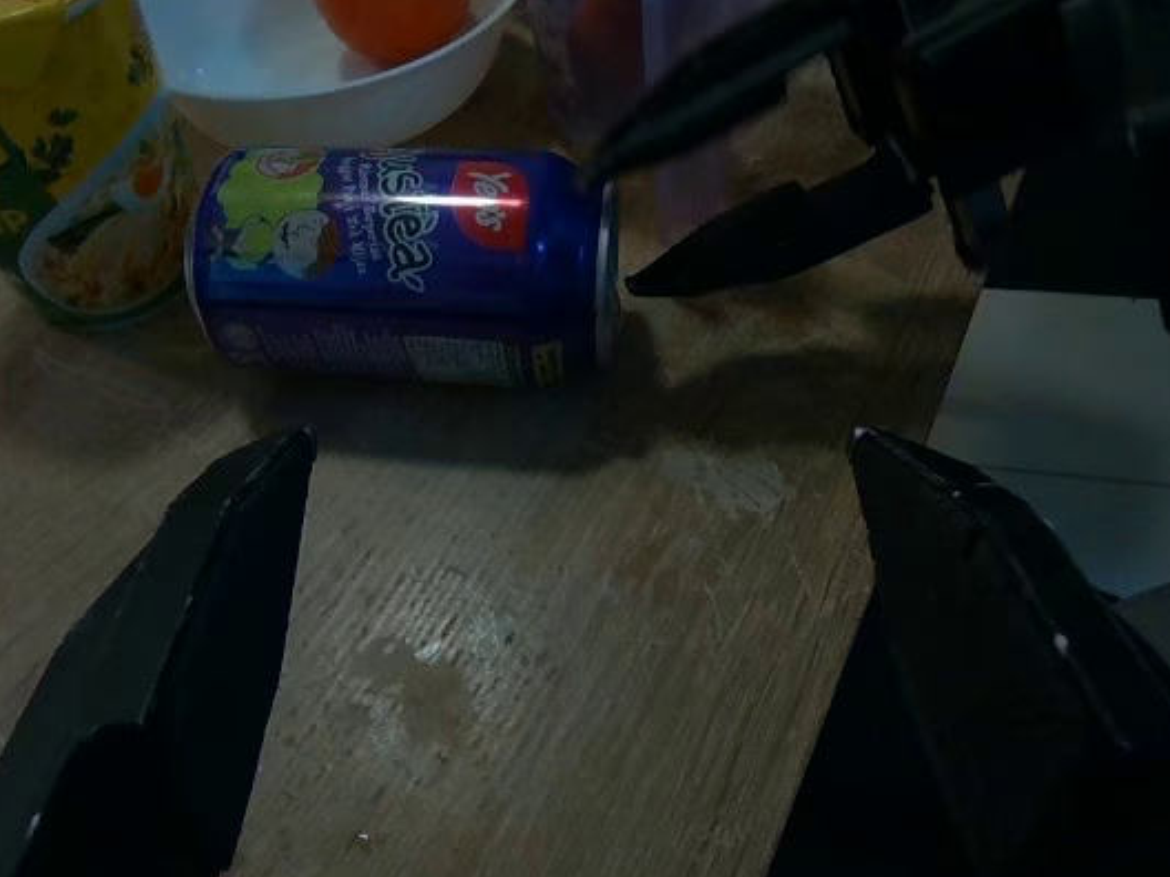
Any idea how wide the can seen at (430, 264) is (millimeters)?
My estimate is 63 mm.
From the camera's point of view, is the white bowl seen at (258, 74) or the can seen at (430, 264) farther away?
That would be the white bowl.
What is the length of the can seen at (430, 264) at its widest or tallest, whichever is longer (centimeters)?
Approximately 11.6 cm.
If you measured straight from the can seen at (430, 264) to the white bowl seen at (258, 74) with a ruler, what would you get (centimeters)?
Close to 19.9 cm.
